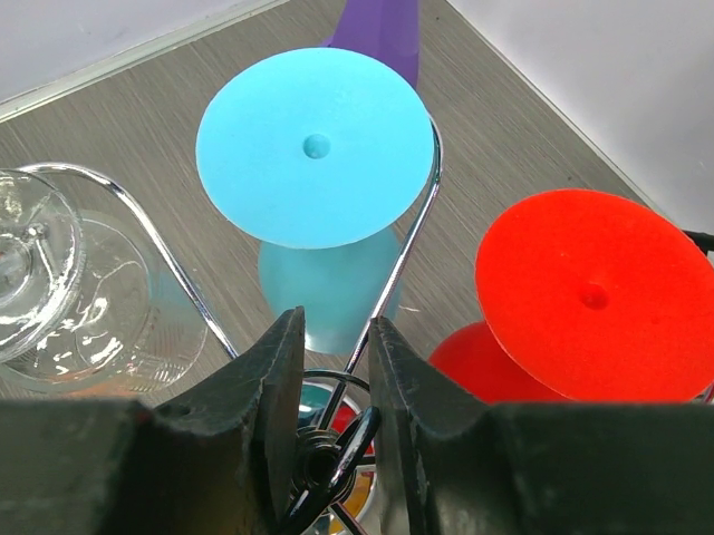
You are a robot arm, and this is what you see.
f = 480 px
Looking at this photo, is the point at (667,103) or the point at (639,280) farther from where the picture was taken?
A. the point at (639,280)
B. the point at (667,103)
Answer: B
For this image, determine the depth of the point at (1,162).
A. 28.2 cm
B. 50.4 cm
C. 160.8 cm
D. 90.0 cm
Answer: B
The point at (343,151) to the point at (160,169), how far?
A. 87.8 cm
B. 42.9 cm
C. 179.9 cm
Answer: B
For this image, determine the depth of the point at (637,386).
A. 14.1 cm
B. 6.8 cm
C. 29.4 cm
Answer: A
